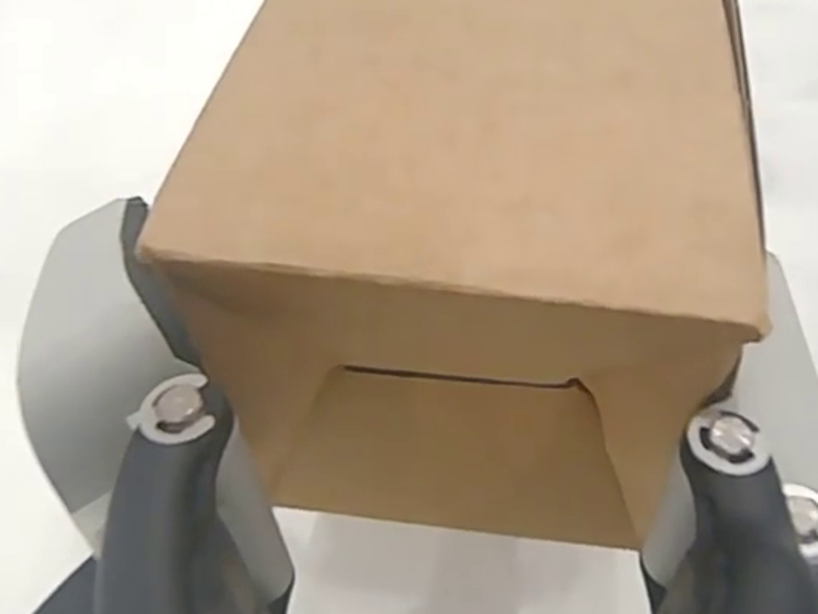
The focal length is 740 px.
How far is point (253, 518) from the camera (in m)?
0.09
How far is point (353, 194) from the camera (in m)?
0.10
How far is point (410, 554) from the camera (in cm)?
18.9
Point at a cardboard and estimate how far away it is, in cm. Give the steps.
Position in the image: (451, 226)
Edge pixels: (148, 220), (764, 273)
Size in pixels = sqrt((764 - 148)^2 + (273 - 220)^2) = 618 px
True size: about 7.9 cm
Distance = focal length * true size / size in pixels = 740 * 7.9 / 618 = 9.5 cm
